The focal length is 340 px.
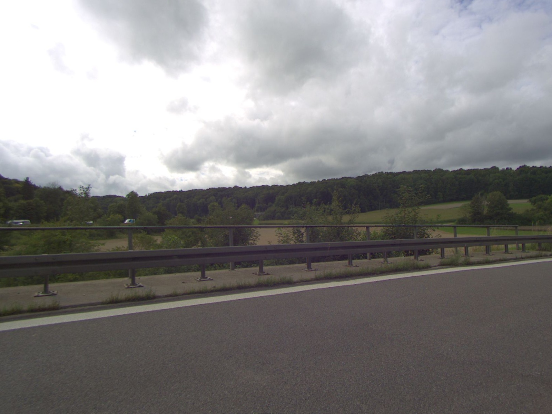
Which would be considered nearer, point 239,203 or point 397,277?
point 397,277

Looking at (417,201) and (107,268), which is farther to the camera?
(417,201)

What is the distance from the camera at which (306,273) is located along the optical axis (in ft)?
24.5

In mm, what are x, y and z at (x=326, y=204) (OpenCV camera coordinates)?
(2548, -131, 17328)

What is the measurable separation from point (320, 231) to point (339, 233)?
3.56 feet

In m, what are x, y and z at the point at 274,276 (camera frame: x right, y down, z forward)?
(-0.02, 1.36, 6.93)

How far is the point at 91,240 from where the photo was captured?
112 feet

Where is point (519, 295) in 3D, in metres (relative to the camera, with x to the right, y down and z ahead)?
(4.29, 1.49, 6.10)

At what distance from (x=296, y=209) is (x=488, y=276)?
8.67 metres

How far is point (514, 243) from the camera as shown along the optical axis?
49.4 feet

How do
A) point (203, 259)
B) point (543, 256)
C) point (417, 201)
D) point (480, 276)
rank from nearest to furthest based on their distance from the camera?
point (203, 259) < point (480, 276) < point (543, 256) < point (417, 201)

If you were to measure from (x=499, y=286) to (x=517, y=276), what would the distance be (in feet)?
5.84

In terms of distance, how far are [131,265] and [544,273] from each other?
9.27m

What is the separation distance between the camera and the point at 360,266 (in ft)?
26.0

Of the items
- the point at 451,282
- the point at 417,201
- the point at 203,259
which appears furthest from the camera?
the point at 417,201

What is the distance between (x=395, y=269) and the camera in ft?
27.4

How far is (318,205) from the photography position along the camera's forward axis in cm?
1704

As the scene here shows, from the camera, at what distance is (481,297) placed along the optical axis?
589cm

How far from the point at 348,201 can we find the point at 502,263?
6833mm

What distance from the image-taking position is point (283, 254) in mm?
7402

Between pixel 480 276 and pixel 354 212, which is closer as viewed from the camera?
pixel 480 276

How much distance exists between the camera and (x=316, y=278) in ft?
23.1

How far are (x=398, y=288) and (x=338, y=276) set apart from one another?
1306mm
